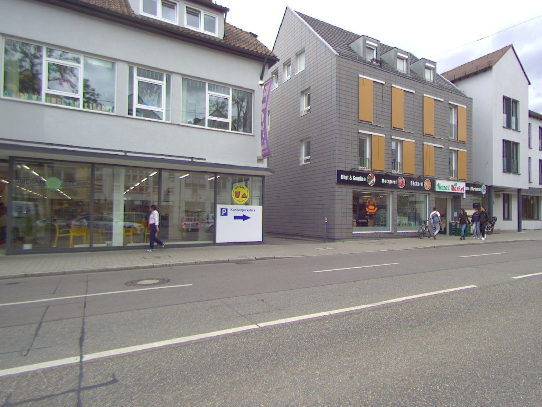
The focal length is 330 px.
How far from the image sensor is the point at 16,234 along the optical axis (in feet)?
38.1

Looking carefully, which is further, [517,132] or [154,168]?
[517,132]

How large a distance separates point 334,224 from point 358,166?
3316mm

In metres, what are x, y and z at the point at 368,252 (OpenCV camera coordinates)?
(3.47, 1.67, 11.71)

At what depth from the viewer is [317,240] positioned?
15.7 m

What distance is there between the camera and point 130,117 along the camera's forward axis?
12.4 m

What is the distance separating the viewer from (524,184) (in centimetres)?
2546

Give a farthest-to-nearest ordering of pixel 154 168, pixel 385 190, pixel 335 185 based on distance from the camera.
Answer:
pixel 385 190 → pixel 335 185 → pixel 154 168

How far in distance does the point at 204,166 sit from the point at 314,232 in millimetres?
7291

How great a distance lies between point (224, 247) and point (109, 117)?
234 inches

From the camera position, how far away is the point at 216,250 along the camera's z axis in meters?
11.7

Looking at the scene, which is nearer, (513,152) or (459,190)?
(459,190)

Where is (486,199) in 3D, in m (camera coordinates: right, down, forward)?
(15.82, -0.25, 23.55)

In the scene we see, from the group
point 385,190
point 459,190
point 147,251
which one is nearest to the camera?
point 147,251

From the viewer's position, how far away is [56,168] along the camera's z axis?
15166mm

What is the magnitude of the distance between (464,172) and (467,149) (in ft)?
5.27

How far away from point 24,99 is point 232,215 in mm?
7816

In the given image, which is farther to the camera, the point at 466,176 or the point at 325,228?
the point at 466,176

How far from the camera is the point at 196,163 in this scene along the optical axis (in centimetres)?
1242

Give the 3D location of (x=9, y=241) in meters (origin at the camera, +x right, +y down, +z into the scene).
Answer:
(-8.62, 1.22, 11.57)

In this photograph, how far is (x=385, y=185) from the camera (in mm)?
18065

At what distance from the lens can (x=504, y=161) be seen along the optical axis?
963 inches

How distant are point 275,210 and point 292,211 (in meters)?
2.09
